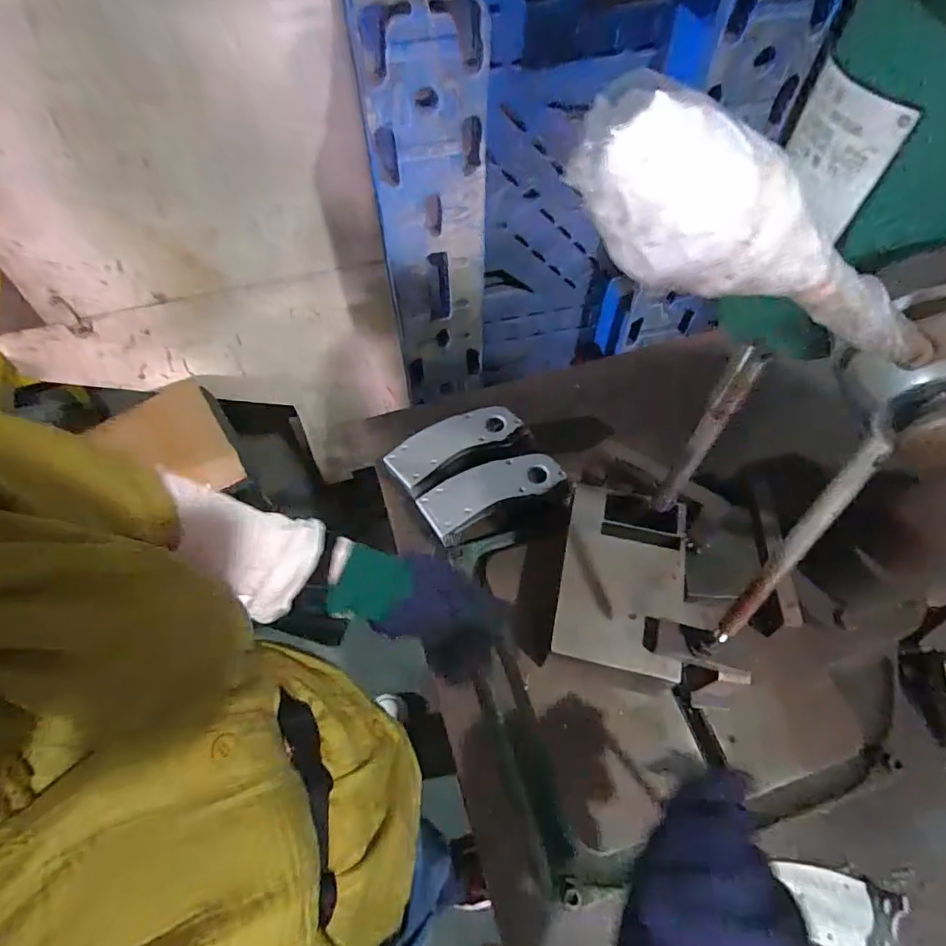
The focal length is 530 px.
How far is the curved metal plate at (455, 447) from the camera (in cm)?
70.5
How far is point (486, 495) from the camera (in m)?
0.651
